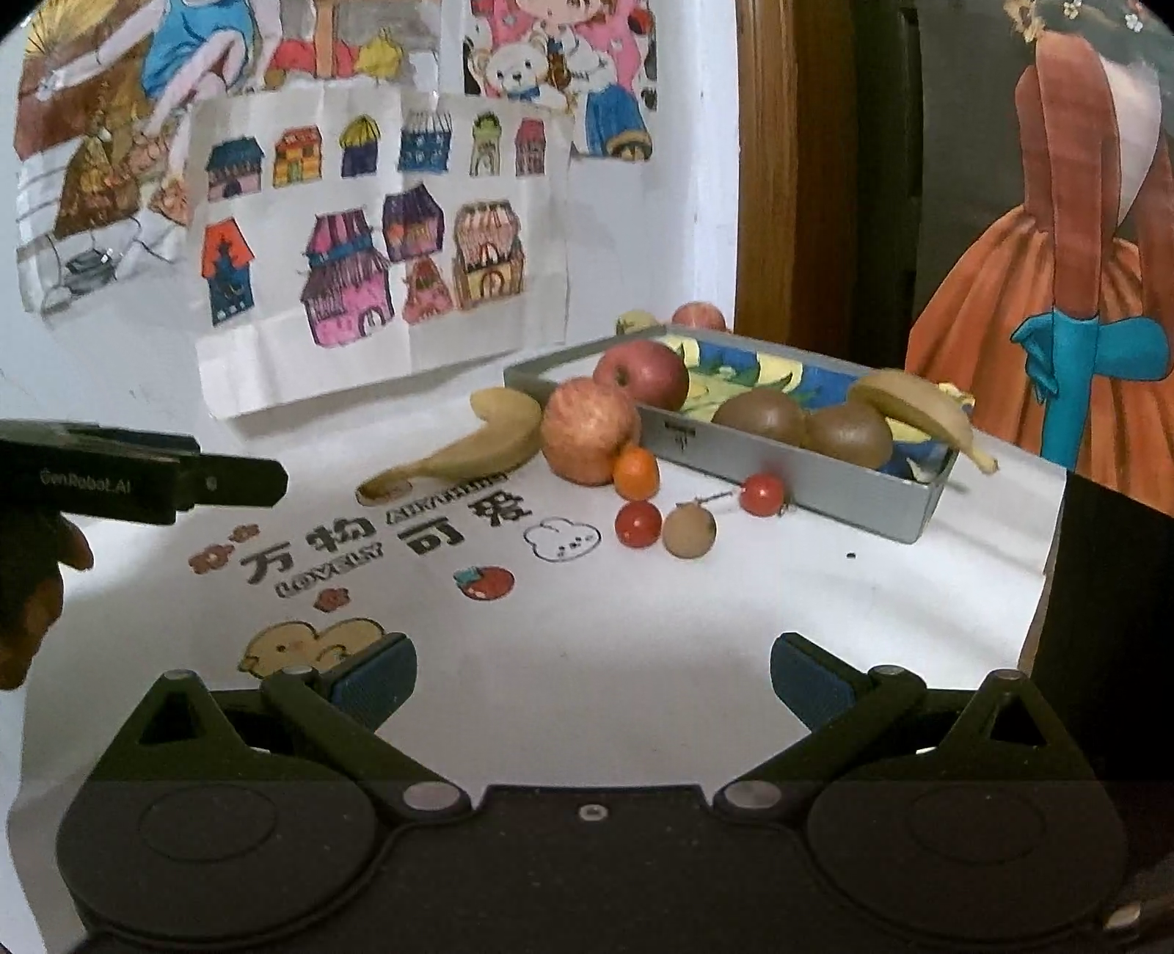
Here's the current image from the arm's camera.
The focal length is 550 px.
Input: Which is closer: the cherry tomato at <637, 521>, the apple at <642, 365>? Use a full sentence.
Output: From the camera's viewpoint, the closer of the cherry tomato at <637, 521> and the apple at <642, 365> is the cherry tomato.
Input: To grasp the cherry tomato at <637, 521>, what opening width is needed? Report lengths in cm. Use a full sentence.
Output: For the cherry tomato at <637, 521>, the width is 2.5 centimeters.
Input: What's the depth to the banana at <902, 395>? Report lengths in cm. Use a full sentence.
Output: The estimated depth of the banana at <902, 395> from the camera is 30.7 centimeters.
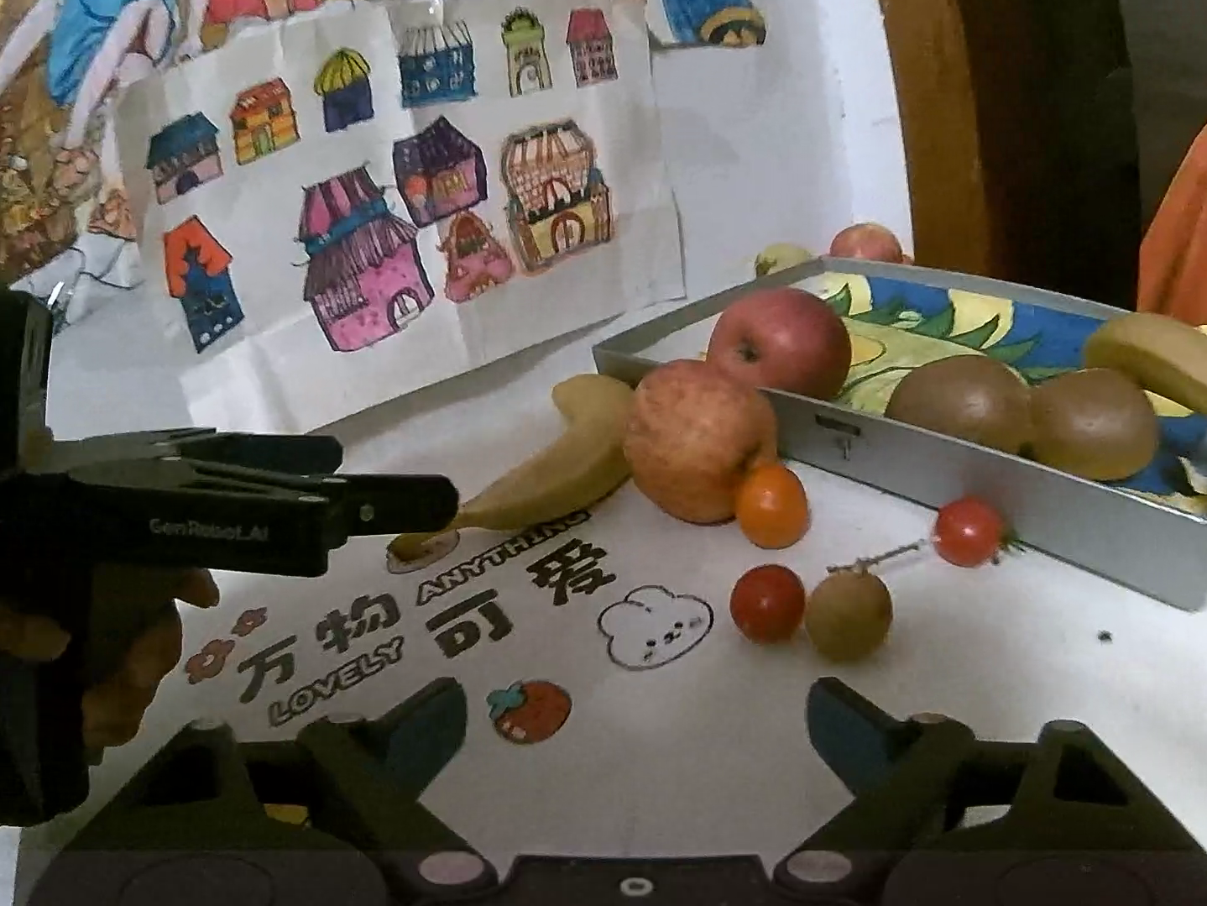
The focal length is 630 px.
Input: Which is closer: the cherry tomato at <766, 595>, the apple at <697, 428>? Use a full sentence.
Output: From the camera's viewpoint, the closer of the cherry tomato at <766, 595> and the apple at <697, 428> is the cherry tomato.
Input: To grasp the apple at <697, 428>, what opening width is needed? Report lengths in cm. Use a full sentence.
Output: For the apple at <697, 428>, the width is 5.4 centimeters.
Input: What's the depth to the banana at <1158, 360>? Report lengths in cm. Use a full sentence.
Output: The estimated depth of the banana at <1158, 360> from the camera is 18.0 centimeters.
